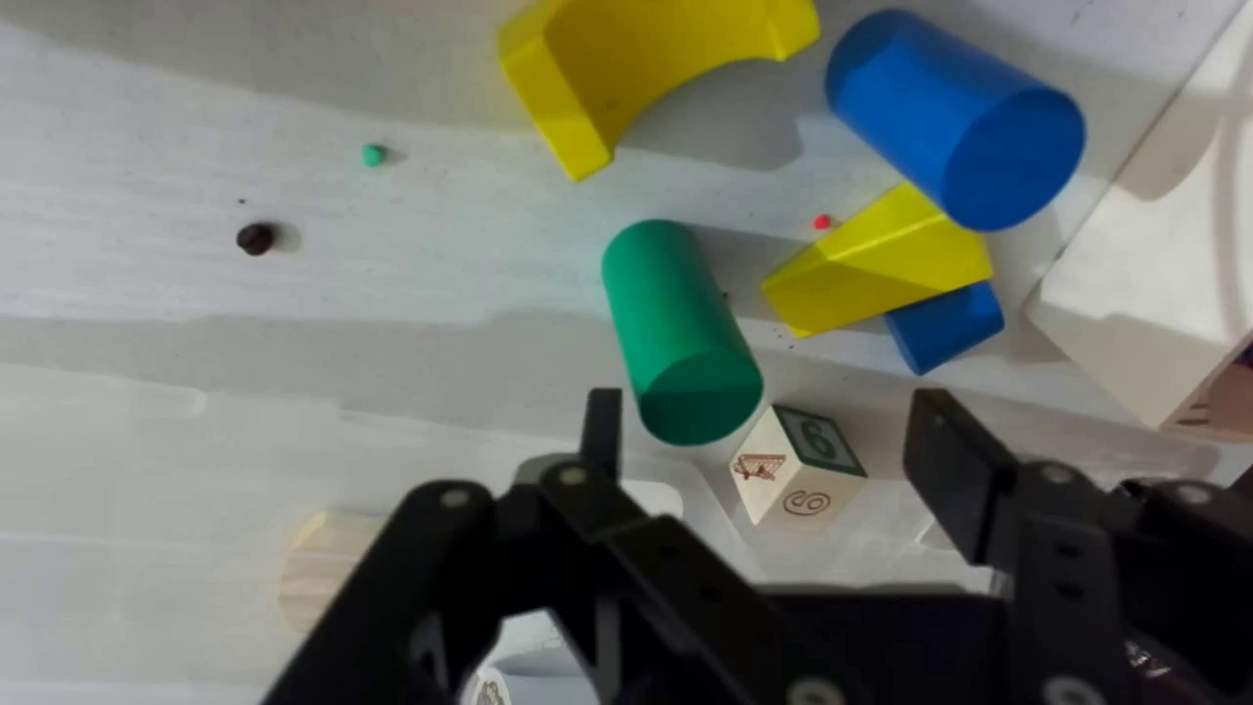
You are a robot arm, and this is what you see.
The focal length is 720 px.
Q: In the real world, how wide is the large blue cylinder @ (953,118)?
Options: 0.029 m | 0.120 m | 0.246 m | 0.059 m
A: 0.029 m
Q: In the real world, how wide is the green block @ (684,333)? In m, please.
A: 0.027 m
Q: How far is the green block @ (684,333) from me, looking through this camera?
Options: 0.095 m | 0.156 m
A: 0.156 m
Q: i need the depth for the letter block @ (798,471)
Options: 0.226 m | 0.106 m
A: 0.226 m
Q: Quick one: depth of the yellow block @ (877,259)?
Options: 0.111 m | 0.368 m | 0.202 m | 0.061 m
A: 0.202 m
